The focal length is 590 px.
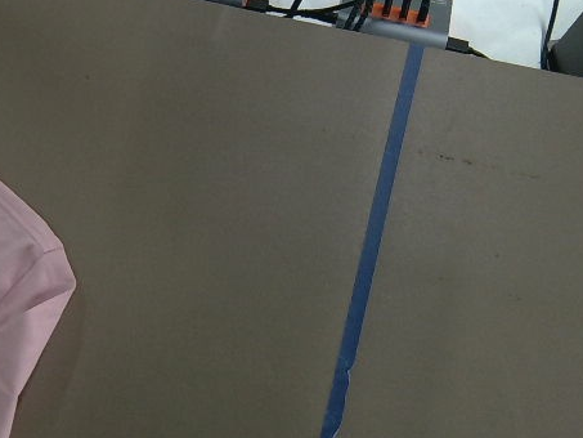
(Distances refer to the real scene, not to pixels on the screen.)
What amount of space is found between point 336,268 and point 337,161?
0.07 metres

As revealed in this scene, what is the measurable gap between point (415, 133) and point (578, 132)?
4.22 inches

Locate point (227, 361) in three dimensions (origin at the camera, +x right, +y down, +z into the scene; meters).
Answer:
(-0.039, 0.085, 0.355)

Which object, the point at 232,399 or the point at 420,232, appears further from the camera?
the point at 420,232

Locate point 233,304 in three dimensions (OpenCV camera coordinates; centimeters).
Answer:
(-3.6, 5.3, 36.5)

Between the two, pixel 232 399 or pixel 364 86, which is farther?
pixel 364 86

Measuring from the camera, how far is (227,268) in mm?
371

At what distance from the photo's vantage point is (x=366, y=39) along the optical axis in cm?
41.9

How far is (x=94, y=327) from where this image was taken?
358 millimetres

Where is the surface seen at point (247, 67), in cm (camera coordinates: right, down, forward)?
(-3.0, -10.5, 41.0)

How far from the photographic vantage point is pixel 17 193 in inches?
14.95

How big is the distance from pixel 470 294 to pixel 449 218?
4.9 centimetres

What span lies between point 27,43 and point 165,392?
0.26 metres

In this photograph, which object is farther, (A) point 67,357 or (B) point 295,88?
(B) point 295,88

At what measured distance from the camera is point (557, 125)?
1.333ft

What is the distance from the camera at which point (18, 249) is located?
366 mm

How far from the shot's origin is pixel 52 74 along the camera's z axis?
40.4 centimetres

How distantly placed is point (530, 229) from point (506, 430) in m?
0.12

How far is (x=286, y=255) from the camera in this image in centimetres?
37.5

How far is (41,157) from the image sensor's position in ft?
1.27

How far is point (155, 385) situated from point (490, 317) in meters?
0.21

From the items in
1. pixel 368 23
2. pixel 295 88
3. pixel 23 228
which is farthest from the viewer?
pixel 368 23

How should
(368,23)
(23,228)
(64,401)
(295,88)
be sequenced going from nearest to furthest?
(64,401), (23,228), (295,88), (368,23)
